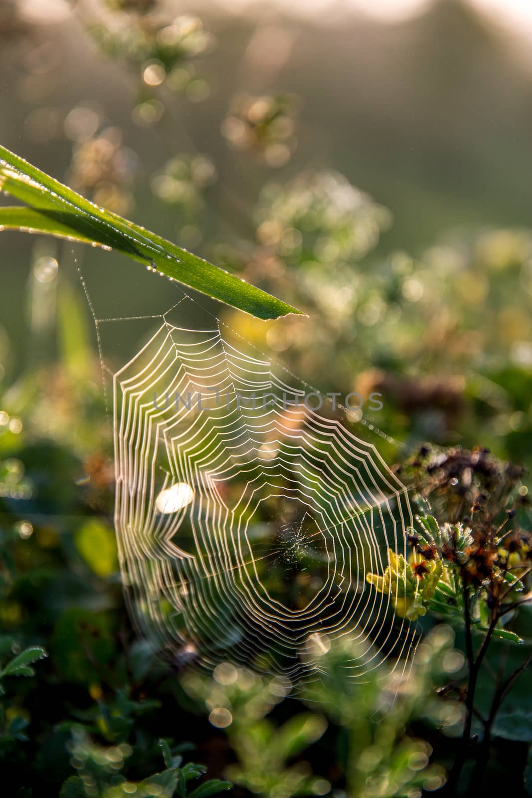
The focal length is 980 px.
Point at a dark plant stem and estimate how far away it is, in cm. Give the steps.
Location: (470, 686)
Edge pixels: (453, 793), (462, 573)
Apparent size = √((462 − 453)² + (793 − 573)²) = 220 px
Real size ≈ 8.2 cm
Depth = focal length × real size / apparent size = 980 × 8.2 / 220 = 36.5 cm
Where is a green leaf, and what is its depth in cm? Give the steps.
Location: (97, 547)
Edge pixels: (87, 521), (109, 575)
Apparent size = √((109 − 87)² + (575 − 521)²) = 58 px
Real size ≈ 3.0 cm
Depth = focal length × real size / apparent size = 980 × 3.0 / 58 = 50.7 cm
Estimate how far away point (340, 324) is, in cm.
65.2
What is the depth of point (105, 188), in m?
0.61
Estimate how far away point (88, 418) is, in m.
0.64
